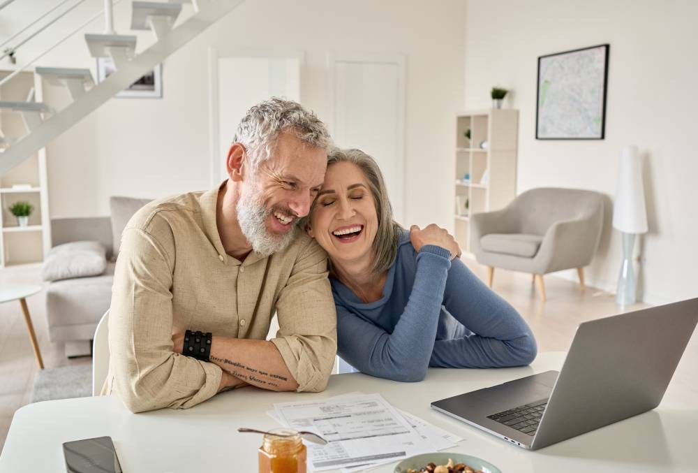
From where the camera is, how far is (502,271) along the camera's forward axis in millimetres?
7137

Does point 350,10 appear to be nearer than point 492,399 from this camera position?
No

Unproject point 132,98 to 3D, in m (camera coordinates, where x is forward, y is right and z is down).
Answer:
(7.48, -2.35, -1.50)

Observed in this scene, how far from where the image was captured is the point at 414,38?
8398 mm

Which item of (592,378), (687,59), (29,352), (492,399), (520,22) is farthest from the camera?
(520,22)

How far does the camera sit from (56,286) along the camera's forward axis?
13.6 ft

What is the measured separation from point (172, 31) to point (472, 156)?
404 cm

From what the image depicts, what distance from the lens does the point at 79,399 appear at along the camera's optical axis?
1486mm

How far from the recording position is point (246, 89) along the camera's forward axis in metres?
7.64

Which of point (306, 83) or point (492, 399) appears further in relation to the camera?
point (306, 83)

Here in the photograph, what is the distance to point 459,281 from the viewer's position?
179 centimetres

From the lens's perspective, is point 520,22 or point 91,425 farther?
point 520,22

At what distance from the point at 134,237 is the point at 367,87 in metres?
6.96

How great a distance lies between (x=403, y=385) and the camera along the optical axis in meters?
1.62

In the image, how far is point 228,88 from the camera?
7.64 m

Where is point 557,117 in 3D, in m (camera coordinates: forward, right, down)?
(6.79, 2.05, -1.17)

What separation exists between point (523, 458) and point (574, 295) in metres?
5.06

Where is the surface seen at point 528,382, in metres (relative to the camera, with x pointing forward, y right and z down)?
(1.62, 0.42, 0.34)

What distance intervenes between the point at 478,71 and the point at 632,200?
3.34 meters

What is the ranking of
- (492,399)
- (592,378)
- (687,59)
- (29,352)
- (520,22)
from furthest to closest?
1. (520,22)
2. (687,59)
3. (29,352)
4. (492,399)
5. (592,378)

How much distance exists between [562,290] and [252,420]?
5.27 m

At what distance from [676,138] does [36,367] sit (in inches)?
191

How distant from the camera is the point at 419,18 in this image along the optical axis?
8.40 m
